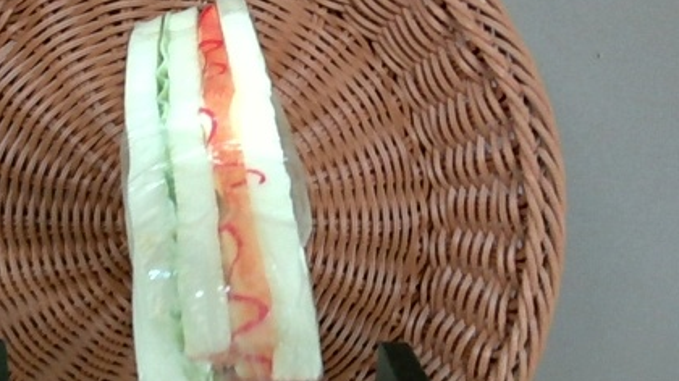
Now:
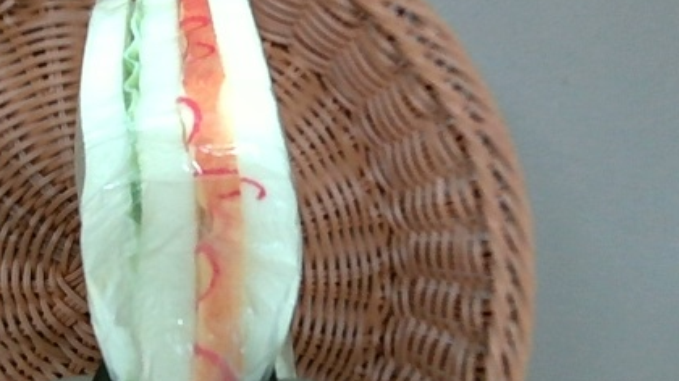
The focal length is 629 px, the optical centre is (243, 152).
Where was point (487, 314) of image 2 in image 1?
[520, 261]
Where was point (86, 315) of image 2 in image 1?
hidden
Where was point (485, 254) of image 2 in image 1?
[521, 206]
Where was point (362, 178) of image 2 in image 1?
[406, 137]
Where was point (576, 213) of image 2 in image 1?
[602, 179]
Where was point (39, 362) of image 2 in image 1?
[104, 296]
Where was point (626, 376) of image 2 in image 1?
[643, 333]
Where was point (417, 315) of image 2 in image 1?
[453, 265]
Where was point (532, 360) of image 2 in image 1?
[555, 315]
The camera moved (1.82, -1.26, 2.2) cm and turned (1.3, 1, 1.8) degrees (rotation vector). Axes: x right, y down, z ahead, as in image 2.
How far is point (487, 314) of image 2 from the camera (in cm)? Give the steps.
Match in image 1: (520, 261)
Lens distortion: small
With the camera's turn undone = (520, 261) rotated by (-1.3, -1, -1.8) degrees = (512, 266)
Disparity in y = 266 − 314 = -48 px
Pixels from centre = 266 − 152 = 114 px
Depth = (focal length × move down − pixels from centre × move ahead) / disparity = (629 × (-1.26) − 114 × 2.2) / (-48) = (-792.54 − 250.8) / (-48) = -1043.34 / (-48) = 21.7 cm
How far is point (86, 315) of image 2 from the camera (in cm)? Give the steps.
Match in image 1: hidden, so can't triangulate
Depth ≈ 25.3 cm
